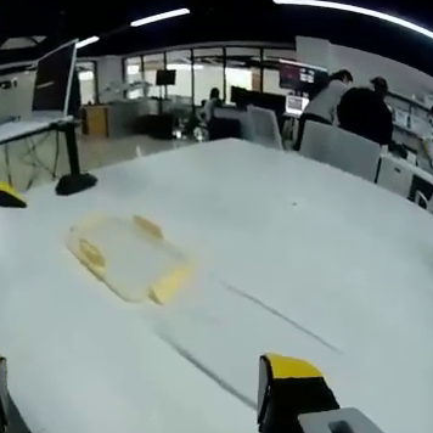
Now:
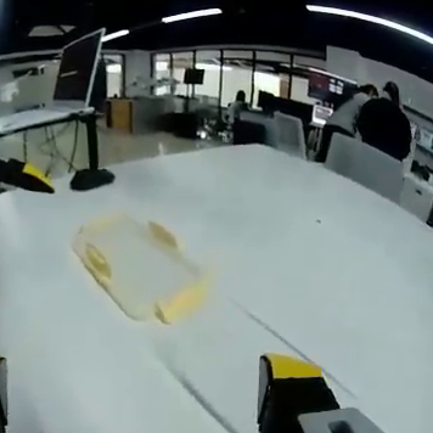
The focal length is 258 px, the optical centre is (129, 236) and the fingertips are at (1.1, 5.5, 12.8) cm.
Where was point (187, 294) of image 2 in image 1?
[175, 277]
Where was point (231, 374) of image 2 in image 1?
[227, 343]
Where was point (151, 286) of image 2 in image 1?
[142, 272]
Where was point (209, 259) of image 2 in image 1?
[194, 245]
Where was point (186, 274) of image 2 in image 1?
[173, 260]
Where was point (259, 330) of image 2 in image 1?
[249, 303]
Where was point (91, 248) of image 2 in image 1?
[84, 243]
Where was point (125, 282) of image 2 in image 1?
[119, 270]
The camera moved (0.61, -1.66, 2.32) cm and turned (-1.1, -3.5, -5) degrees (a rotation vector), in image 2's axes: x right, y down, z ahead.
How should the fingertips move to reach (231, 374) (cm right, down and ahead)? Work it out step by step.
Match in image 1: (227, 343)
Lens distortion: too large to triangulate
Estimated depth ≈ 19.1 cm
Right of the camera ≈ 8.9 cm
Down from the camera ≈ 12.1 cm
From the fingertips = (right, down, depth) - fingertips = (8.9, 12.1, 19.1) - (1.1, 5.5, 12.8) = (7.8, 6.6, 6.3) cm
Is that point where the fingertips would close? no
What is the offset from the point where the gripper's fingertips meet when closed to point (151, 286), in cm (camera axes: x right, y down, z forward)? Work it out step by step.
Match in image 1: (142, 272)
Lens distortion: small
With the camera's turn undone = (142, 272) rotated by (1.1, 3.5, 5) degrees = (155, 269)
Disparity in y = 269 - 286 = -17 px
Pixels from centre = 269 - 236 = 33 px
Depth = (focal length · move down - pixels from centre · move ahead) / disparity = (258 · (-1.66) - 33 · 2.32) / (-17) = (-428.28 - 76.56) / (-17) = -504.84 / (-17) = 29.7 cm
Right of the camera = (x - centre x) · depth / focal length = (151 - 129) · 29.7 / 258 = 2.5 cm
Down from the camera = (y - centre y) · depth / focal length = (286 - 236) · 29.7 / 258 = 5.8 cm
From the fingertips = (right, down, depth) - fingertips = (2.5, 5.8, 29.7) - (1.1, 5.5, 12.8) = (1.4, 0.3, 16.9) cm
Is that point where the fingertips would close? no
